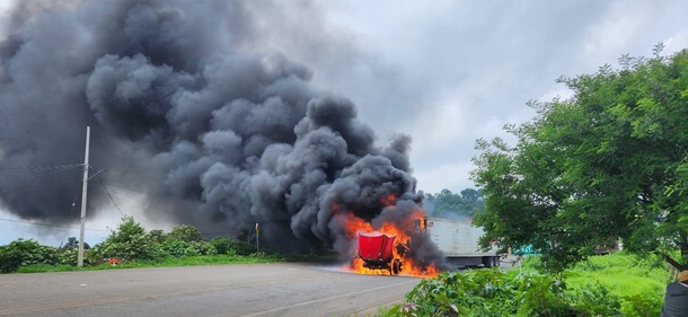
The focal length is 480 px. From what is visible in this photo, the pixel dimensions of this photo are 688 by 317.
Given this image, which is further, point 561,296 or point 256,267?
point 256,267

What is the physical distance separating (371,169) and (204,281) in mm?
17849

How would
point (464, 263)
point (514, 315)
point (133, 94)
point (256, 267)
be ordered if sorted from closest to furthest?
point (514, 315) → point (256, 267) → point (464, 263) → point (133, 94)

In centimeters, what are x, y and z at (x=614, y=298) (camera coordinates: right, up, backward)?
(381, -198, -699)

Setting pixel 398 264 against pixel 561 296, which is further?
pixel 398 264

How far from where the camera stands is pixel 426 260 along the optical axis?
26.3m

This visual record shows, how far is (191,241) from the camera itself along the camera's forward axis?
109 feet

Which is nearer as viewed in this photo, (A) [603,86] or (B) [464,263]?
(A) [603,86]

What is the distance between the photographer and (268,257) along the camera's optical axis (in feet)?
112

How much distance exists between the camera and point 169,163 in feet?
148

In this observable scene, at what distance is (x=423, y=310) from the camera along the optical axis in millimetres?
5220

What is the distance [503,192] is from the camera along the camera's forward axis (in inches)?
314

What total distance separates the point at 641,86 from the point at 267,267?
21.7 m

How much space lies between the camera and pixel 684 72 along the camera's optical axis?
18.1 ft

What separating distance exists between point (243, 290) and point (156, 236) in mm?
19628

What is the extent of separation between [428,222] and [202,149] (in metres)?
25.8

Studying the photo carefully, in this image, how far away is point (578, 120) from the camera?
632cm

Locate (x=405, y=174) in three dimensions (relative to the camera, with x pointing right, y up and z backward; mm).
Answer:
(4153, -1072, -32957)

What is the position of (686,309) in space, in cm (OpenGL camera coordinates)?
(401, -177, -583)

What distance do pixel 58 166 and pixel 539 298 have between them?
51474 millimetres

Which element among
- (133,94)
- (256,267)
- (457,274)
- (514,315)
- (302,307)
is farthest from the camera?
(133,94)

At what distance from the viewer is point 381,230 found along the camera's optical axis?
28414 millimetres

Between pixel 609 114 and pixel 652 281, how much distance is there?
1448 centimetres
